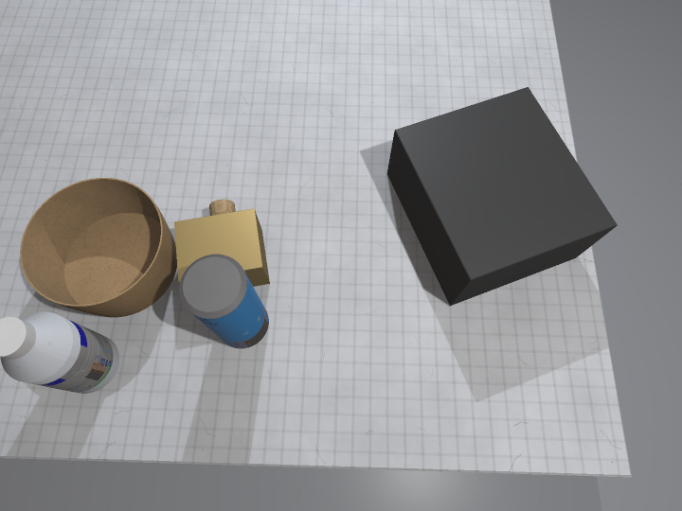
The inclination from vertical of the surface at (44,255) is 6 degrees.
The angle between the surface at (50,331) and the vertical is 32 degrees.
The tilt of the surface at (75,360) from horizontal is 90 degrees.
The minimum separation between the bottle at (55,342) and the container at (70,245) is 1 cm.
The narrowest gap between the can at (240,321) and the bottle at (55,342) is 10 cm.
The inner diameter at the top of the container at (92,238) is 13 cm.
